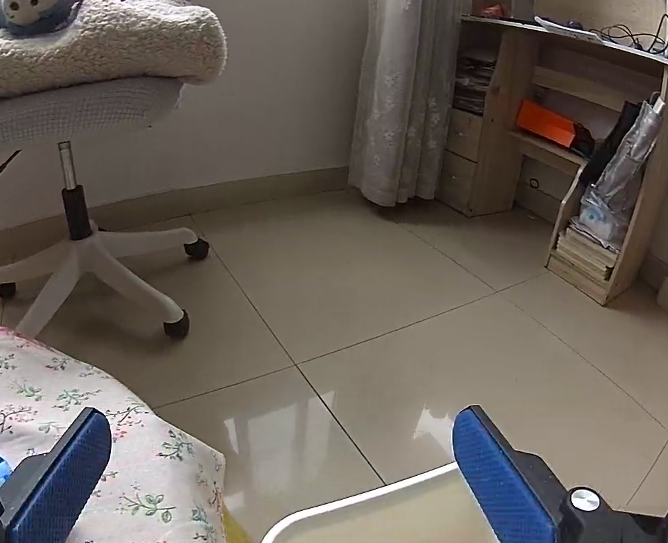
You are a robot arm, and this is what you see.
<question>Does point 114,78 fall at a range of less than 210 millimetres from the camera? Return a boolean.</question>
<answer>False</answer>
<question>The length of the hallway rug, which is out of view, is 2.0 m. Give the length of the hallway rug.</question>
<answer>2.0 m</answer>
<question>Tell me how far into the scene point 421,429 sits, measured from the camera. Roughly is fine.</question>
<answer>670 millimetres</answer>
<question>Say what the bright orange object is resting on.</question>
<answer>a wooden desk shelf</answer>
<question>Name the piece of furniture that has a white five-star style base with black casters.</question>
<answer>a swivel chair</answer>
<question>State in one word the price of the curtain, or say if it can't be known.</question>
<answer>unknown</answer>
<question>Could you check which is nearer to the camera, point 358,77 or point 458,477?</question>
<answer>Point 458,477</answer>
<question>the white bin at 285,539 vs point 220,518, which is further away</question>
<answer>Point 220,518</answer>
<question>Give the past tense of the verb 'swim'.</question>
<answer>swam</answer>
